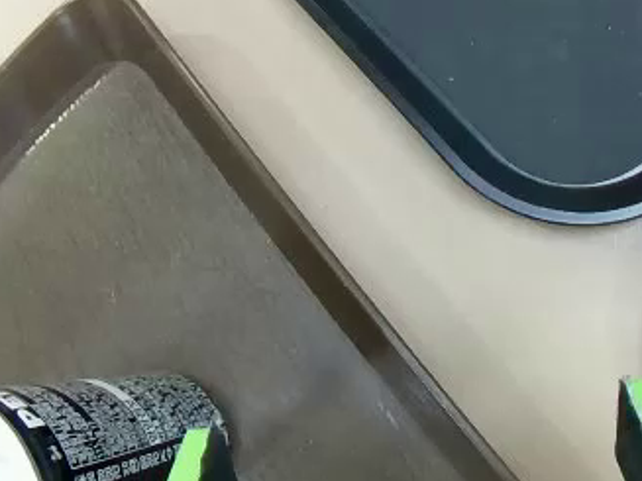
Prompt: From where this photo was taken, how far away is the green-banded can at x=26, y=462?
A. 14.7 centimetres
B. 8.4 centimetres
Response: A.

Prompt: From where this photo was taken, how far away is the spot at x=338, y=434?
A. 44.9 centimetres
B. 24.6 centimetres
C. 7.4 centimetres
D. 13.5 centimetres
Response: B.

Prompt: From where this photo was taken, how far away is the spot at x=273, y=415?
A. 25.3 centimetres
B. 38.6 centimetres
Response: A.

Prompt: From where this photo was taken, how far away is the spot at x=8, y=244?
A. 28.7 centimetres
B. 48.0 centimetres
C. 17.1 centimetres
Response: A.

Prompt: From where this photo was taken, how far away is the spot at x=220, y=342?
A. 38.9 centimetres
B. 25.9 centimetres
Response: B.

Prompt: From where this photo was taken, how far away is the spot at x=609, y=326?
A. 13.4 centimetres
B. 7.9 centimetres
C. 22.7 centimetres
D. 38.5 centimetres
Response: C.

